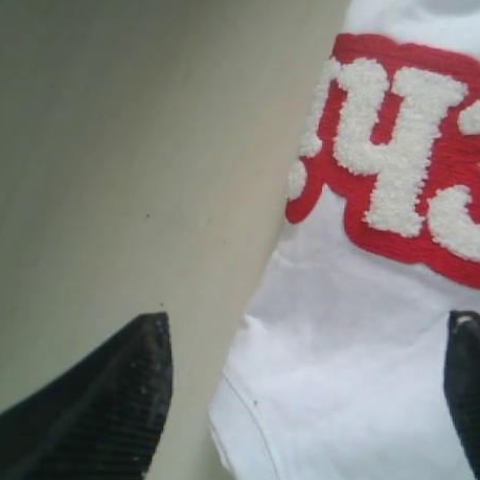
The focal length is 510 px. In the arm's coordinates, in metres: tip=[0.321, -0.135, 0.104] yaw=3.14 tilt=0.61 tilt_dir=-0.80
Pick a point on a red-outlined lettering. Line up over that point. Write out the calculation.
Red-outlined lettering: pixel (458, 173)
Going straight down, the gripper lands at: (428, 299)
Offset right in the picture ≈ 0.015 m
Offset up in the picture ≈ 0.055 m
Picture right, in the arm's axes = (cos(yaw), sin(yaw)) = (cos(3.14), sin(3.14)) = (-1.000, 0.002)
Picture up, in the arm's axes = (-sin(yaw), cos(yaw)) = (-0.002, -1.000)
Move = offset right × picture right + offset up × picture up = 0.015 × (-1.000, 0.002) + 0.055 × (-0.002, -1.000) = (-0.015, -0.055) m
New position = tip + move = (0.321, -0.135) + (-0.015, -0.055) = (0.306, -0.190) m
Distance to move = √((-0.015)² + (-0.055)²) = 0.057 m
Lined up to begin with (within 0.02 m)? 0.057 ≥ 0.02, so no
